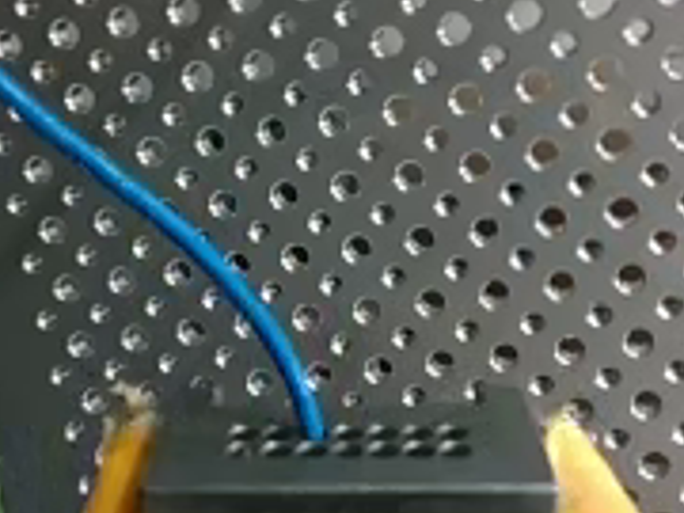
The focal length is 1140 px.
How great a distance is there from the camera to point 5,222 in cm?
37.9

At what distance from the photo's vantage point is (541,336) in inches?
13.76

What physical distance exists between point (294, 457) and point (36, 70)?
27.8cm

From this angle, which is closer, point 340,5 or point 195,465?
point 195,465

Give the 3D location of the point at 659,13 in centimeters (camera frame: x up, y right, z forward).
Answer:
(6.7, 8.8, 32.1)

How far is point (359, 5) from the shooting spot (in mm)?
338

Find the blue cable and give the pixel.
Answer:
(96,165)

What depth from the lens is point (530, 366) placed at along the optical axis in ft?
1.157

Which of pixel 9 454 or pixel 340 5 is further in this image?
pixel 9 454

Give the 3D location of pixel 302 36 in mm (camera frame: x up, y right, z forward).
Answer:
(66, -12, 344)

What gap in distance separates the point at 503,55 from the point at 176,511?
0.820ft

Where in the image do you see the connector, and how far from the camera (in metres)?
(347, 484), 0.109 metres

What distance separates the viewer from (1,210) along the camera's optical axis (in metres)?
0.378

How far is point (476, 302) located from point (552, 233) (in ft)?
0.102

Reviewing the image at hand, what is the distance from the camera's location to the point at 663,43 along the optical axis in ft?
1.060

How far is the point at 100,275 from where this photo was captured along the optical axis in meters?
0.376

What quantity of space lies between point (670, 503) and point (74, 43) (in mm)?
234

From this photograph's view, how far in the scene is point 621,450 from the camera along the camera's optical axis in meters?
0.353
